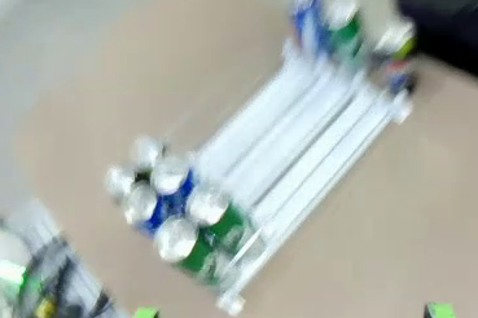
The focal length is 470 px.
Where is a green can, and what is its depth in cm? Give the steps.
Position in the image: (223, 226)
Edge pixels: (194, 190), (240, 245)
Span in pixels = √((240 - 194)² + (245 - 190)²) = 72 px
True span ≈ 8.6 cm
Depth = focal length × true span / span in pixels = 470 × 8.6 / 72 = 56.1 cm
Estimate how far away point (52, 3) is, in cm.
302.1
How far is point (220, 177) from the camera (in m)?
0.694
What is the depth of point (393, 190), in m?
0.618
